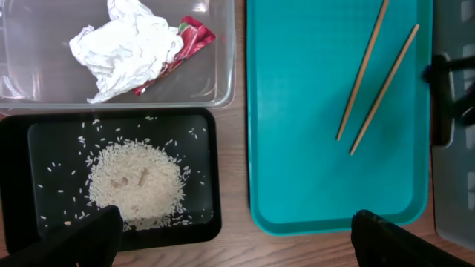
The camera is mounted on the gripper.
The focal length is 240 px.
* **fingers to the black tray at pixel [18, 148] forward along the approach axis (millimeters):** 206
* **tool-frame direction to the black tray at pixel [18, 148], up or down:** down
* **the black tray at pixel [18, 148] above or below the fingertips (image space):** above
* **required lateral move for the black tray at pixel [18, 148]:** left
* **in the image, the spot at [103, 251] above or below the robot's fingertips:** below
